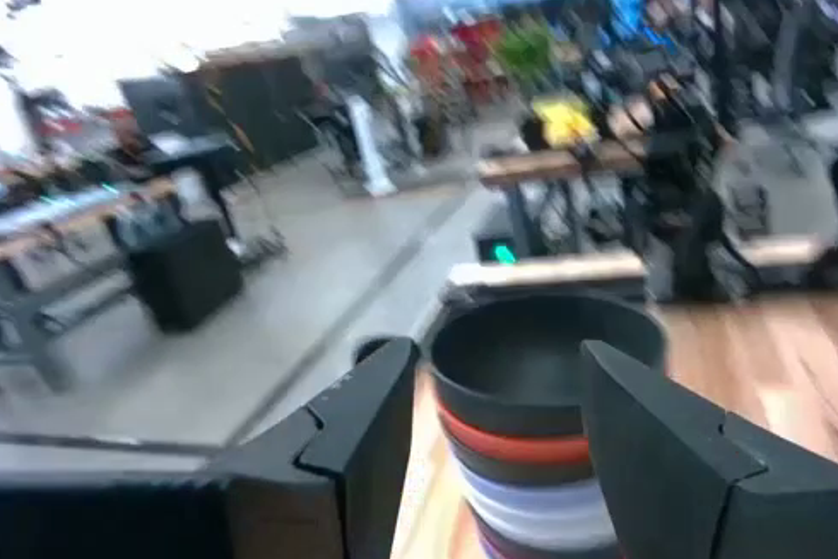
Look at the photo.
How far do I need to slide sideways to line up with the black round bowl near (529, 474)?
Answer:
3.0 cm to the right
Self-check: in my camera frame, up or down to aim at the black round bowl near (529, 474)?
Answer:
down
